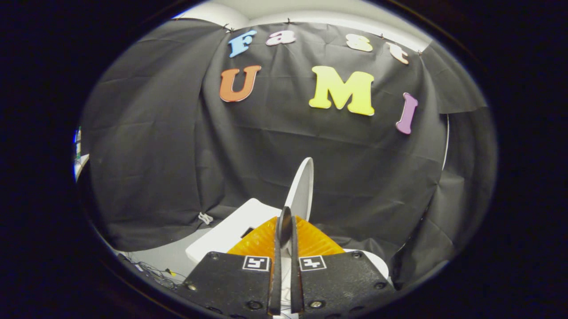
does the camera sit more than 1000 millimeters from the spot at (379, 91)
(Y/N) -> N
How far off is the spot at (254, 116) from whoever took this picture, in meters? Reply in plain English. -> The camera is separated from the spot at (254, 116) by 0.889 meters.
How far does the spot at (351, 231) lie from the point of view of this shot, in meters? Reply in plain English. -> The distance between the lens and the spot at (351, 231) is 0.959 meters.
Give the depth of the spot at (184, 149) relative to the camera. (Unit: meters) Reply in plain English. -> Seen from the camera, the spot at (184, 149) lies at a depth of 0.826 meters.
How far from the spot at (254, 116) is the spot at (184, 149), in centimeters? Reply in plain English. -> Measured in 3D, the distance from the spot at (184, 149) to the spot at (254, 116) is 58.2 centimeters.
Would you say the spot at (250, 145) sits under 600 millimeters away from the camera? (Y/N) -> N
